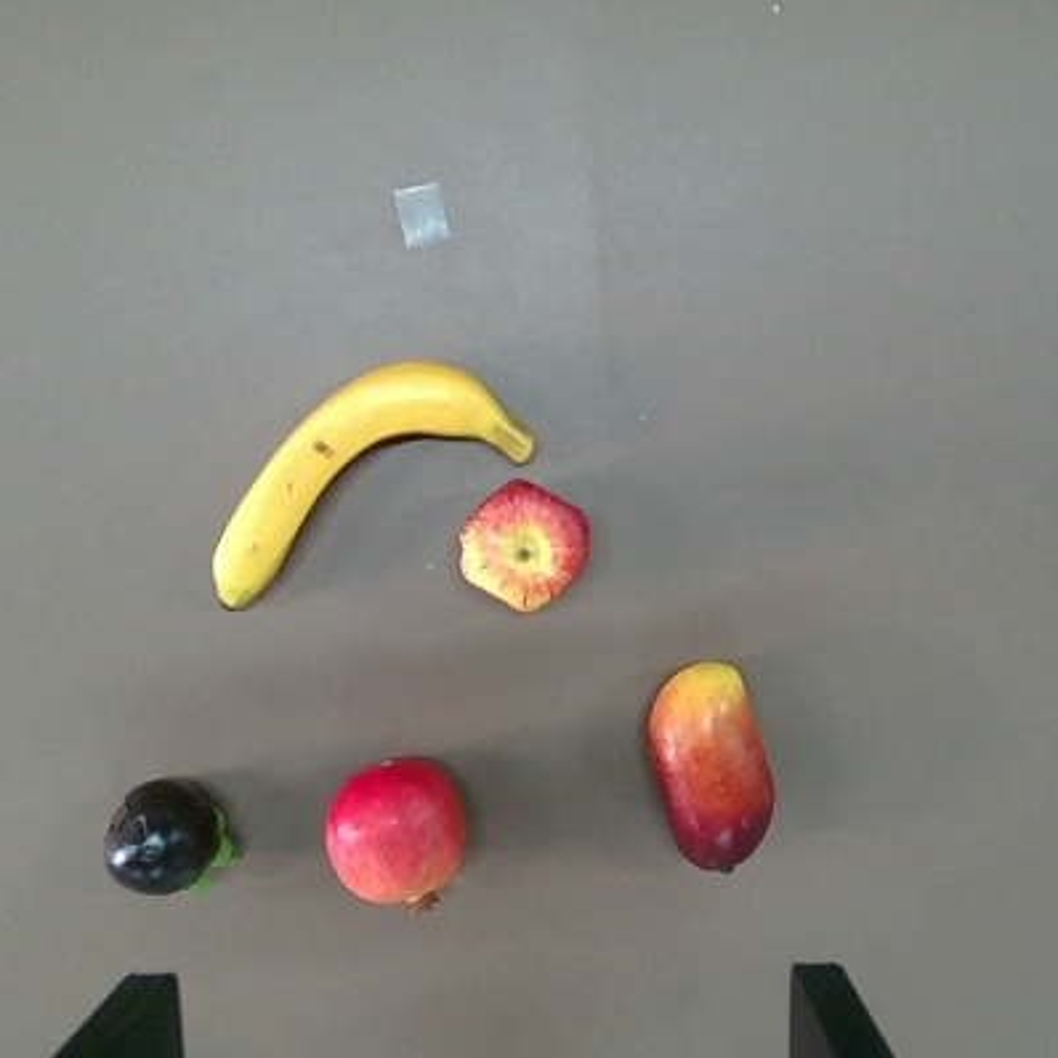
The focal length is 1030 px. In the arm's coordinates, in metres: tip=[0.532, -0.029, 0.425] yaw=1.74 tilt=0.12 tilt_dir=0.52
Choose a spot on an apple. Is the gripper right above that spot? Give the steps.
Apple: at (525, 546)
Going straight down, the gripper lands at: (506, 577)
Offset right in the picture ≈ 0.010 m
Offset up in the picture ≈ 0.016 m
Picture right, in the arm's axes = (cos(yaw), sin(yaw)) = (cos(1.74), sin(1.74)) = (-0.168, 0.986)
Picture up, in the arm's axes = (-sin(yaw), cos(yaw)) = (-0.986, -0.168)
Move = offset right × picture right + offset up × picture up = 0.010 × (-0.168, 0.986) + 0.016 × (-0.986, -0.168) = (-0.017, 0.007) m
New position = tip + move = (0.532, -0.029) + (-0.017, 0.007) = (0.515, -0.022) m
Length of the move = √((-0.017)² + 0.007²) = 0.018 m
Lined up (within 0.02 m)? 0.018 < 0.02, so yes
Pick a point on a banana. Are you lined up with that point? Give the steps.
Banana: at (317, 450)
Going straight down, the gripper lands at: (506, 577)
Offset right in the picture ≈ -0.096 m
Offset up in the picture ≈ 0.066 m
Picture right, in the arm's axes = (cos(yaw), sin(yaw)) = (cos(1.74), sin(1.74)) = (-0.168, 0.986)
Picture up, in the arm's axes = (-sin(yaw), cos(yaw)) = (-0.986, -0.168)
Move = offset right × picture right + offset up × picture up = -0.096 × (-0.168, 0.986) + 0.066 × (-0.986, -0.168) = (-0.049, -0.106) m
New position = tip + move = (0.532, -0.029) + (-0.049, -0.106) = (0.483, -0.135) m
Length of the move = √((-0.049)² + (-0.106)²) = 0.117 m
Lined up (within 0.02 m)? 0.117 ≥ 0.02, so no
